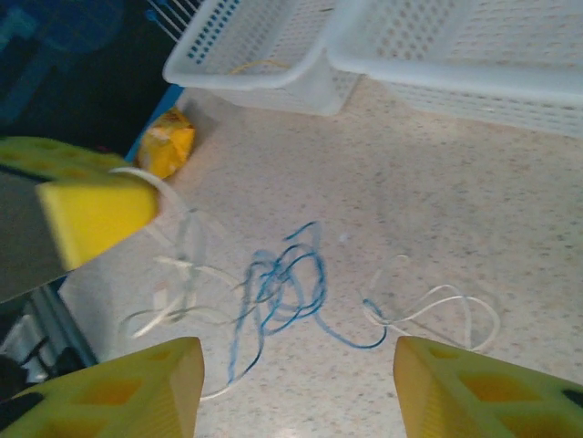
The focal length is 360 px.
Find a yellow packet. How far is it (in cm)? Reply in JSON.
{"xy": [165, 150], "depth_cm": 51.6}
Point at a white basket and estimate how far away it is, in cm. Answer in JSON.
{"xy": [430, 54], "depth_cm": 34.7}
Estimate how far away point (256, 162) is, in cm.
45.0
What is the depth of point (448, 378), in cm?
6.8
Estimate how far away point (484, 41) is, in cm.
32.7
